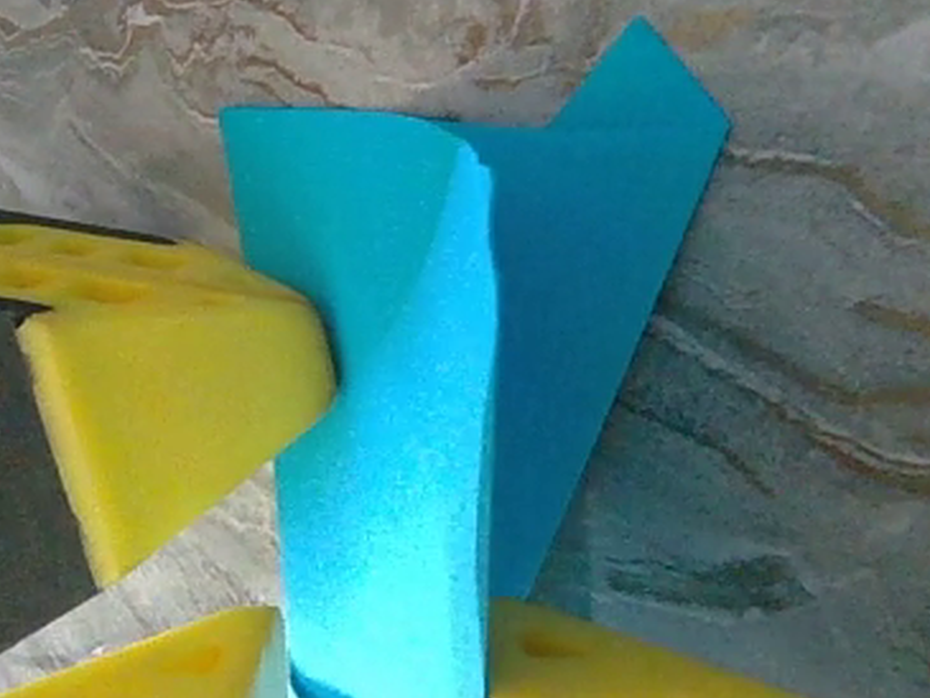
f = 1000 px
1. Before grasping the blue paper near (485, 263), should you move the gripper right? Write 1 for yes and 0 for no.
1
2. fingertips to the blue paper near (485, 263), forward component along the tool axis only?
It's 0.7 in.
